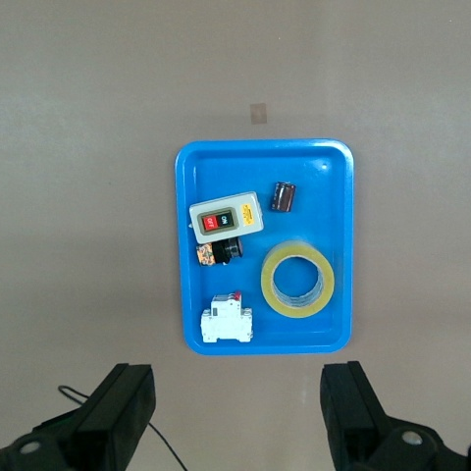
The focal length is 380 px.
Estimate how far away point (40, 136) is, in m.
0.577
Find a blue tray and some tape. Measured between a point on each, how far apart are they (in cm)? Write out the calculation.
Blue tray: at (214, 169), depth ≈ 58.7 cm
Tape: at (292, 306), depth ≈ 57.9 cm
Offset across the image ≈ 24.2 cm
Depth offset = 58.7 - 57.9 = 0.8 cm
Straight-line distance = √(offset across the image² + depth offset²) = √(24.2² + 0.8²) = 24.2 cm
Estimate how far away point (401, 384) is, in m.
0.646
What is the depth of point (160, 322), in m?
0.626
